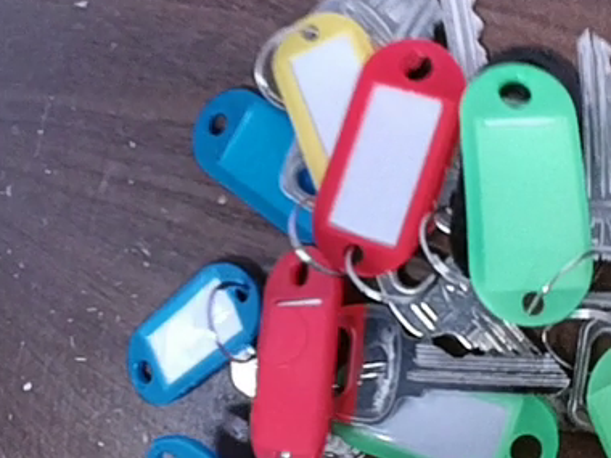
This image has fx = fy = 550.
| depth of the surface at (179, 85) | 0.14 meters |
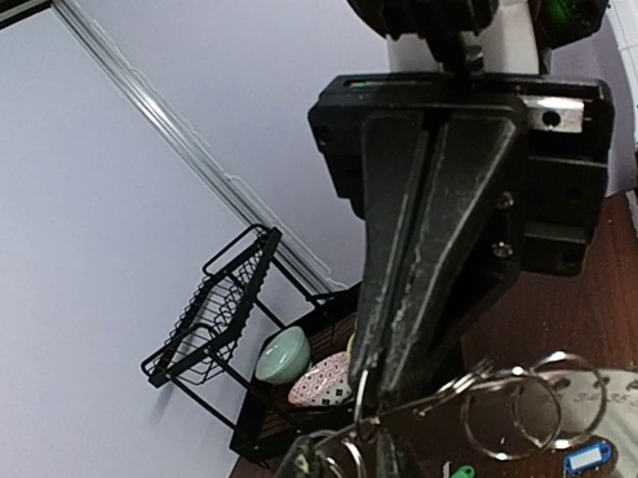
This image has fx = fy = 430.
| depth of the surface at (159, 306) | 0.76 meters |
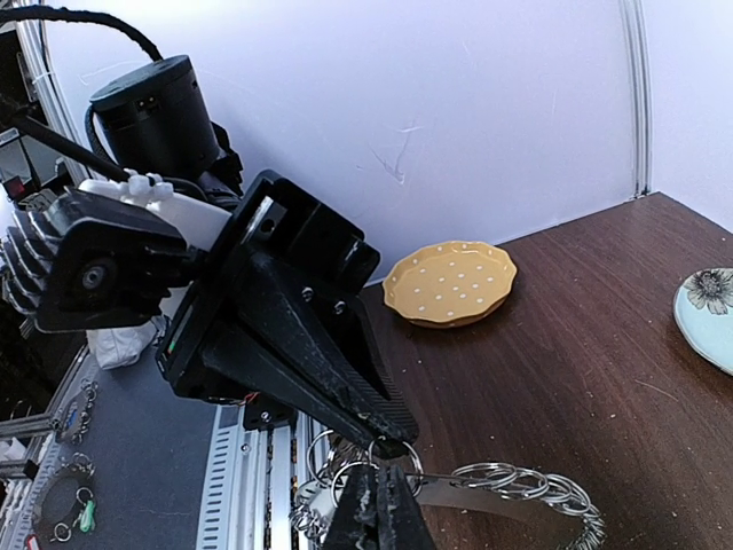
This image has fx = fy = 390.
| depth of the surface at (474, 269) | 0.57 meters |
